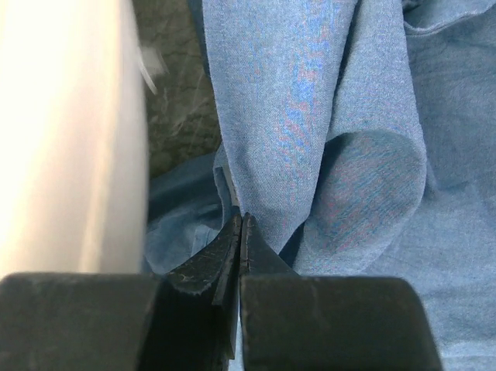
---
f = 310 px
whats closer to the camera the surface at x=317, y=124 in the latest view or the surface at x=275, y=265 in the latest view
The surface at x=275, y=265 in the latest view
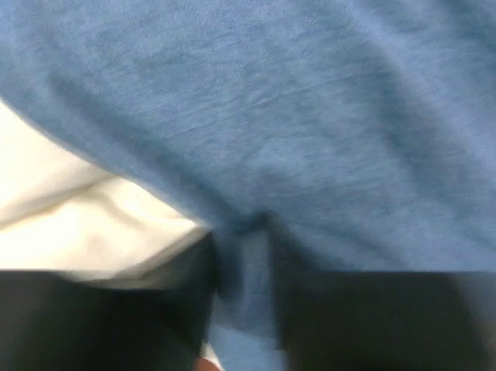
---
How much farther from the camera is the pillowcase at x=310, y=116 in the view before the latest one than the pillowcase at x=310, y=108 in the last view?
4 centimetres
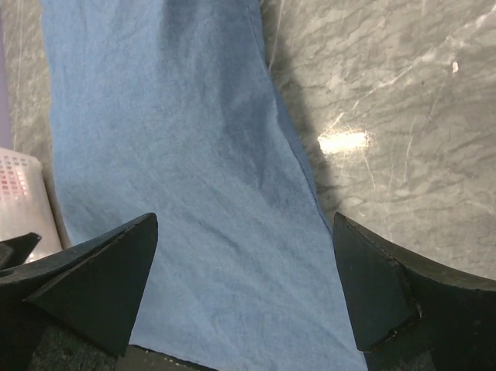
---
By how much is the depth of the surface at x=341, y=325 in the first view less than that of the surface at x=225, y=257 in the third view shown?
27 centimetres
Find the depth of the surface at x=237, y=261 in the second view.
About 12 centimetres
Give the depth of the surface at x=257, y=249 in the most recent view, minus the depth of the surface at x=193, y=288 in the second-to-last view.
19 centimetres
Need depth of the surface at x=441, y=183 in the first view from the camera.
About 20 centimetres
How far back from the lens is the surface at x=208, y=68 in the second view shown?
About 10 centimetres
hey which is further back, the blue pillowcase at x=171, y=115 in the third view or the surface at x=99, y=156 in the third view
The surface at x=99, y=156 in the third view
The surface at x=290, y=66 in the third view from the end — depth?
About 15 centimetres
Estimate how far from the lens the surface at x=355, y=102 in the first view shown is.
About 15 centimetres
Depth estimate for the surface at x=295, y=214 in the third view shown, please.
About 25 centimetres
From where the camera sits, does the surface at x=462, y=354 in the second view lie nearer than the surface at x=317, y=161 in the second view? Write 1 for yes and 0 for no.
1
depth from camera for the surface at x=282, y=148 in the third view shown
About 25 centimetres
